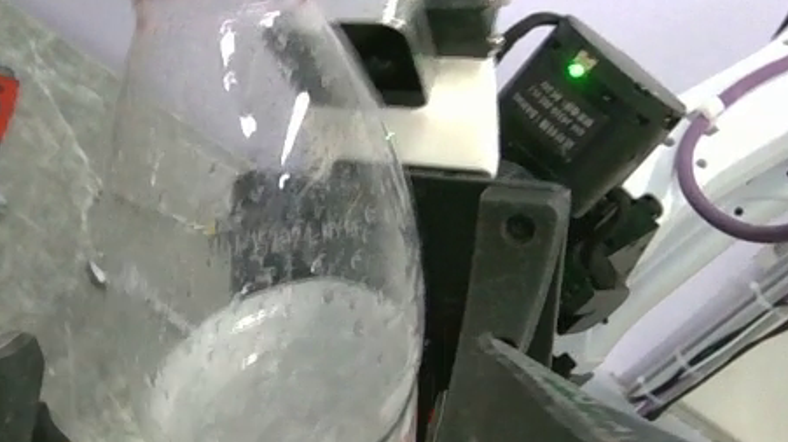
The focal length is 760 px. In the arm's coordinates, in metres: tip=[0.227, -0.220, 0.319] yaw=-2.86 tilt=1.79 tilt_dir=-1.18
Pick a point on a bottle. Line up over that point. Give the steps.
Bottle: pixel (250, 219)
Spot straight below the gripper: (252, 348)
Gap right in the picture ≈ -0.014 m
Gap up in the picture ≈ -0.005 m (measured parallel to the ground, though from here the point appears above the landing spot)
Picture right, in the arm's axes = (cos(yaw), sin(yaw)) = (cos(-2.86), sin(-2.86)) = (-0.961, -0.278)
Picture up, in the arm's axes = (-sin(yaw), cos(yaw)) = (0.278, -0.961)
Move = gap right × picture right + gap up × picture up = -0.014 × (-0.961, -0.278) + (-0.005) × (0.278, -0.961) = (0.012, 0.009) m
Goal = tip + move = (0.227, -0.220) + (0.012, 0.009) = (0.239, -0.211) m
Distance to move = √(0.012² + 0.009²) = 0.015 m
Lined up before moving (within 0.02 m)? 0.015 < 0.02, so yes
